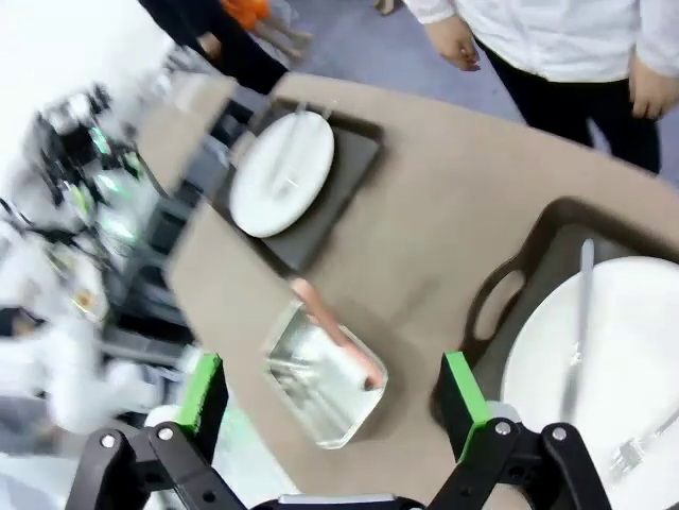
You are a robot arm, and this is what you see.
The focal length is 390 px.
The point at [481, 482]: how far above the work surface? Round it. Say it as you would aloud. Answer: twelve inches
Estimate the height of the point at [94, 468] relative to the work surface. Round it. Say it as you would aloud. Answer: fifteen inches
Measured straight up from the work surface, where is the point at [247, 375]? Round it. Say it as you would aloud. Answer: zero inches
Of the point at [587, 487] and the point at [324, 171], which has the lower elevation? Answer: the point at [324, 171]
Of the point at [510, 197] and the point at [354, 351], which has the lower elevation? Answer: the point at [510, 197]
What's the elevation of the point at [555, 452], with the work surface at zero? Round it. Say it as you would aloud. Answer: twelve inches
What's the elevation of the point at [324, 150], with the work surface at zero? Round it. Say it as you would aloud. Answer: one inch
